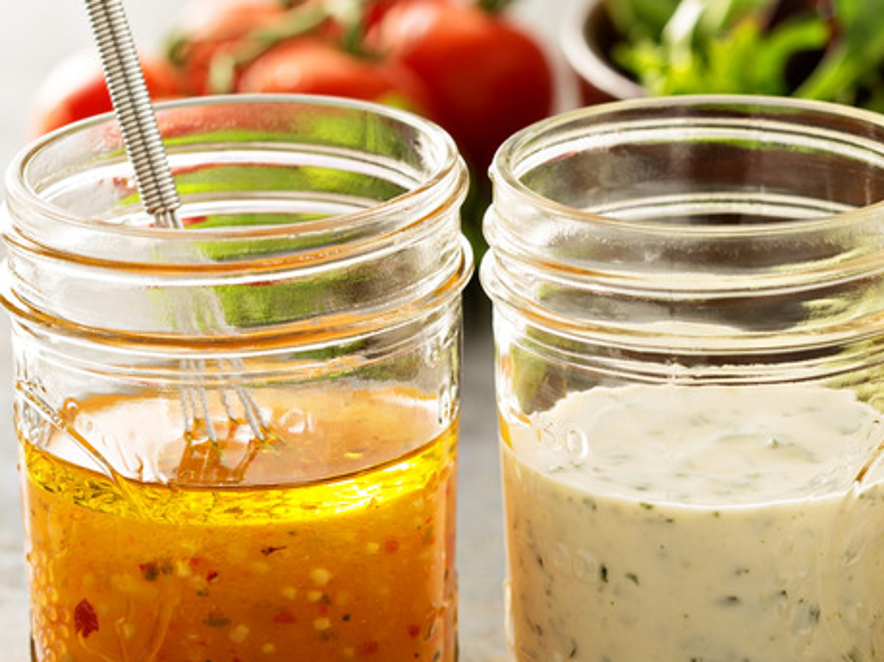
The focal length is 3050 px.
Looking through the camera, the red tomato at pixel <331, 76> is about 73.2 cm away.
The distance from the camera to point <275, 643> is 46.3 cm.
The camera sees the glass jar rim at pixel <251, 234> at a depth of 44.2 cm.
